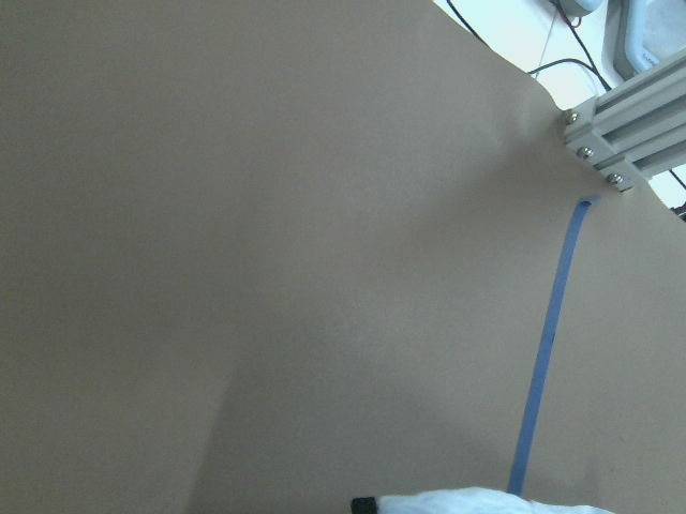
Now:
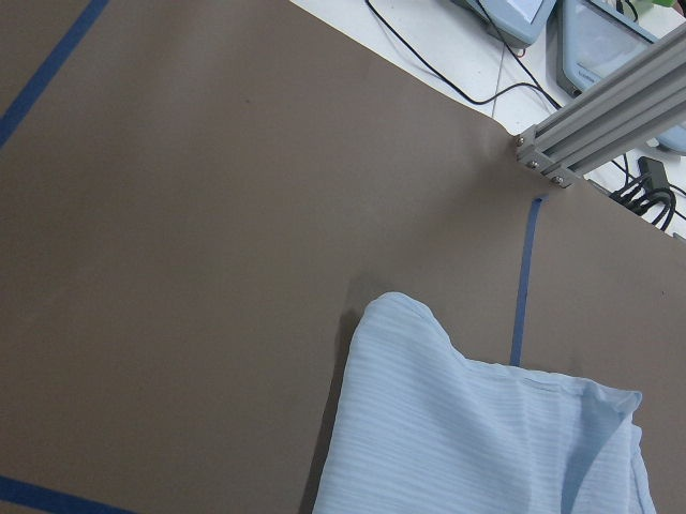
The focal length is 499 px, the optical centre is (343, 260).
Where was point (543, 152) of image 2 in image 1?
[604, 136]
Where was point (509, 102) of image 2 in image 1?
[555, 78]
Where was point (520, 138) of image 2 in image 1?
[572, 114]
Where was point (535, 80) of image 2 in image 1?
[590, 58]
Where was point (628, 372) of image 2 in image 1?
[676, 457]
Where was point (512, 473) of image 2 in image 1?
out of view
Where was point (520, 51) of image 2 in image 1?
[575, 20]
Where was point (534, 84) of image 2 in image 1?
[587, 62]
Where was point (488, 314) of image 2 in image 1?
[496, 358]
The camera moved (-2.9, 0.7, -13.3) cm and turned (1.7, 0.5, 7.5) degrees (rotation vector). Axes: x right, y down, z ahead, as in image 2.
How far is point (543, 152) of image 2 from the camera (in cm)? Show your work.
Match in image 1: (604, 136)
Lens distortion: small
With the camera's turn undone = (604, 136) rotated by (-1.7, -0.5, -7.5) degrees = (579, 120)
Disparity in x = 579 - 543 = 36 px
Pixels from centre = 579 - 343 = 236 px
Depth = (focal length * move right - pixels from centre * move ahead) / disparity = (499 * (-2.9) - 236 * (-13.3)) / 36 = (-1447.1 - (-3138.8)) / 36 = 1691.7 / 36 = 47.0 cm
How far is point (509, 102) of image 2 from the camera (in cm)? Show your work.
Match in image 1: (555, 78)
Lens distortion: small
With the camera's turn undone = (555, 78) rotated by (-1.7, -0.5, -7.5) degrees = (523, 70)
Disparity in y = 70 - 102 = -32 px
Pixels from centre = 70 - 260 = -190 px
Depth = (focal length * move down - pixels from centre * move ahead) / disparity = (499 * 0.7 - (-190) * (-13.3)) / (-32) = (349.3 - 2527) / (-32) = -2177.7 / (-32) = 68.1 cm
